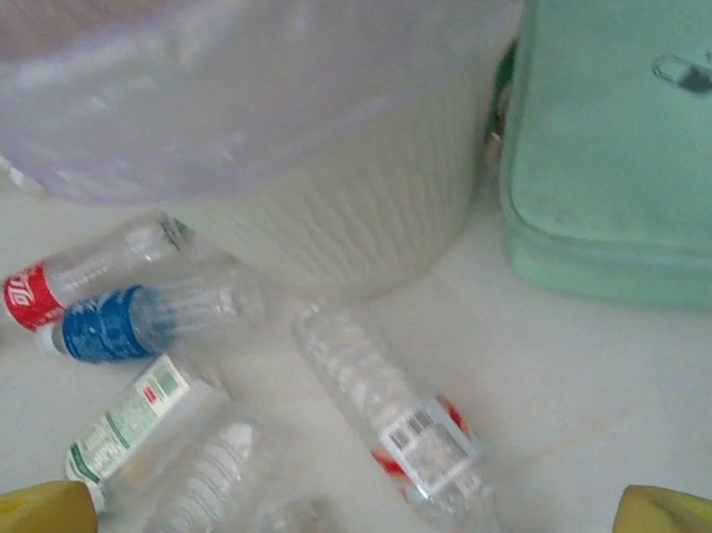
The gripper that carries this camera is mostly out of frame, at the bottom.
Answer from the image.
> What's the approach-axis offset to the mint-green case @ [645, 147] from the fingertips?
Around 26 cm
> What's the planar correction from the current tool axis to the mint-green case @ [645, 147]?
Right by 18 cm; up by 2 cm
